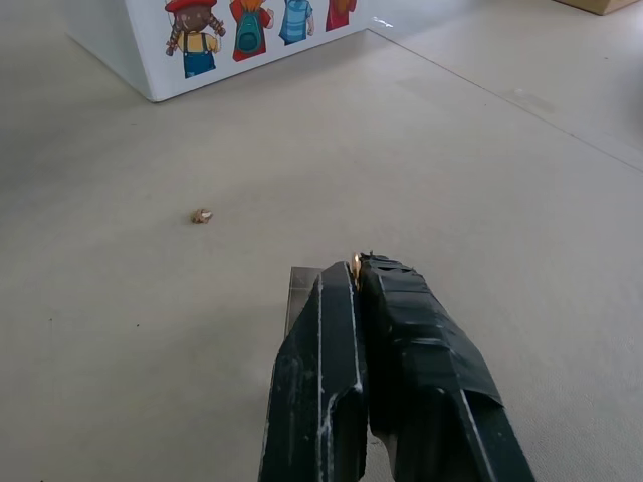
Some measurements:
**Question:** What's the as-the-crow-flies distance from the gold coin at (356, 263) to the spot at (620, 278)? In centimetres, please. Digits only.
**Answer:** 13.2

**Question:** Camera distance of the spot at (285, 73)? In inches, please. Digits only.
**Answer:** 10.6

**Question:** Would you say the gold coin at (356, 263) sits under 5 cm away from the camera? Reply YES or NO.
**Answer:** NO.

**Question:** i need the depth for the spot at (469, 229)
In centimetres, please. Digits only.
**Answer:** 17.4

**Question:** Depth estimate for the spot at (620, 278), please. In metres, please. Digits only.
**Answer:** 0.160

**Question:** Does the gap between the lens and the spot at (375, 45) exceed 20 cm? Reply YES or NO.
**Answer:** YES.

